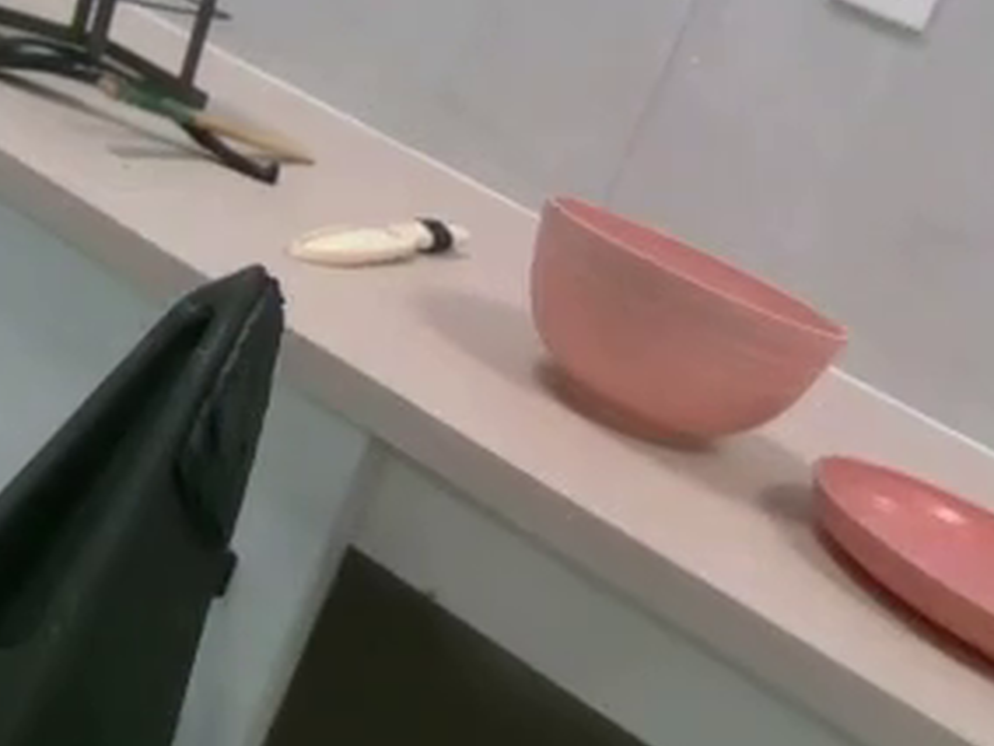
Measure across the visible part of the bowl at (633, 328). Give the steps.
Actual span ≈ 11.8 cm
Opposite edges: (533, 280), (789, 402)
Span in pixels = √((789 - 533)² + (402 - 280)²) = 284 px
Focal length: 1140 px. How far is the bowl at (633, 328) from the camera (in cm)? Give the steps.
Depth = focal length · actual span / span in pixels = 1140 · 11.8 / 284 = 47.4 cm
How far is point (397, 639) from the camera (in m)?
0.415
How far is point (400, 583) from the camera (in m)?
0.413
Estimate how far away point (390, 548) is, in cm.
40.8
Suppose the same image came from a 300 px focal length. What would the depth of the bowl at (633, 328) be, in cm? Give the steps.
Depth = focal length · actual span / span in pixels = 300 · 11.8 / 284 = 12.5 cm
